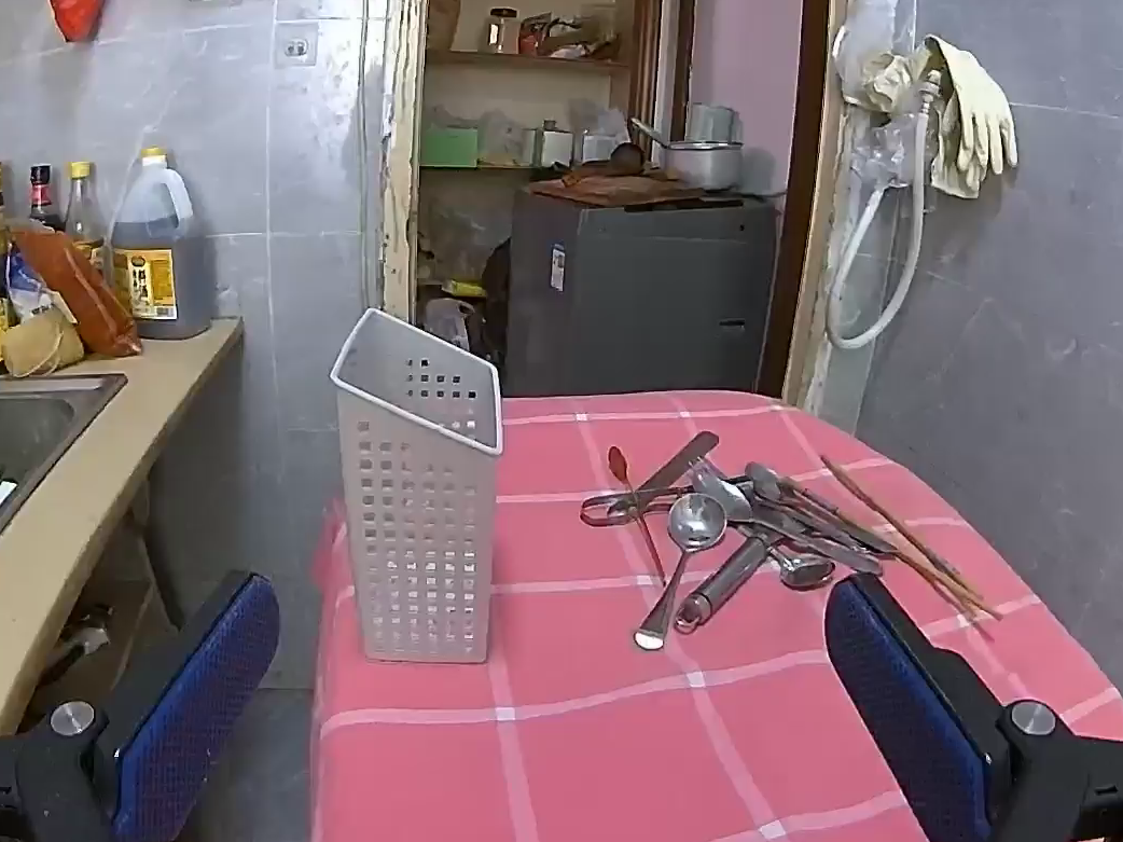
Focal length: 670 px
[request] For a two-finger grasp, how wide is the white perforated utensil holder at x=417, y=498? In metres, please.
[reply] 0.071
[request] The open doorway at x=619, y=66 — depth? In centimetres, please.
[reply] 209.3
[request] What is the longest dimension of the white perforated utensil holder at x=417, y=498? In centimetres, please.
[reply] 19.1
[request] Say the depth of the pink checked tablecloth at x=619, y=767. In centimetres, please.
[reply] 27.3
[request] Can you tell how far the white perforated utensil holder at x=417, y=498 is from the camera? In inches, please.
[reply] 11.8
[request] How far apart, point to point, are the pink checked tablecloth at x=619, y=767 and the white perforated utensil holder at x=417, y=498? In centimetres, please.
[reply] 15.9
